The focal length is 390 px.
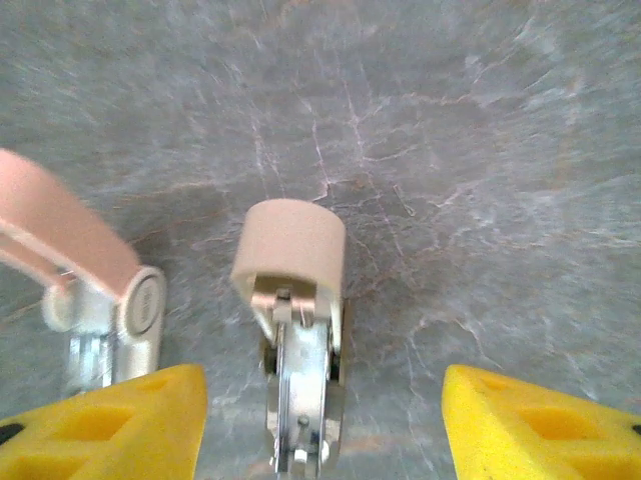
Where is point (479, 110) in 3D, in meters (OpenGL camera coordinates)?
(0.053, 0.043, -0.133)

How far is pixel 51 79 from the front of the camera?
0.145 meters

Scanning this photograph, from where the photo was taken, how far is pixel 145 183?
0.473ft

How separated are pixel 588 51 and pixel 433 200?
0.070 metres

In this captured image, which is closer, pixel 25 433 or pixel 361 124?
pixel 25 433

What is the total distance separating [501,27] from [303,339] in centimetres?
12.2

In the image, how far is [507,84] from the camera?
0.131 m

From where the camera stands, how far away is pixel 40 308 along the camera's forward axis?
15.1 centimetres

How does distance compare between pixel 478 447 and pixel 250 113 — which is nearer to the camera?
pixel 478 447

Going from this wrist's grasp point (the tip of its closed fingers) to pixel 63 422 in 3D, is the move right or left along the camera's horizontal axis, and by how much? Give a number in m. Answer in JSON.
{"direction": "left", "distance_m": 0.045}

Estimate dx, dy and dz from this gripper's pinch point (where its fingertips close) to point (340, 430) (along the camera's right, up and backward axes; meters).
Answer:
(0.005, -0.030, -0.037)

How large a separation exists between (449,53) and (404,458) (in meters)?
0.145

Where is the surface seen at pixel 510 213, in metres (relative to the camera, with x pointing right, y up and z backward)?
(0.064, 0.008, -0.134)

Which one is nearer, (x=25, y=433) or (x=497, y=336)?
(x=25, y=433)

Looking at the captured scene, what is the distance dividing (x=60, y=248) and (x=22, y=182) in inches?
0.71

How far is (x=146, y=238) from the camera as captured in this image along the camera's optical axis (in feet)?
0.478

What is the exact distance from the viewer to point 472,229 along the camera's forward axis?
13.6 cm

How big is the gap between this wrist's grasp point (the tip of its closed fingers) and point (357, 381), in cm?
5.4

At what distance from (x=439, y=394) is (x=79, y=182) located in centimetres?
15.5

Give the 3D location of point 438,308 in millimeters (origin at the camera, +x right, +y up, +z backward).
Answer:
(40, -25, -138)

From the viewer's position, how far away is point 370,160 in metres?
0.137

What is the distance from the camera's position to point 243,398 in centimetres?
14.7

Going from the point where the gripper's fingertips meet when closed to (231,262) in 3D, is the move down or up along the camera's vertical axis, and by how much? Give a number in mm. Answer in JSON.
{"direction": "up", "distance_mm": 26}

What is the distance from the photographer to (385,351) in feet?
0.463

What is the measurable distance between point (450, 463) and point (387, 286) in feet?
0.229
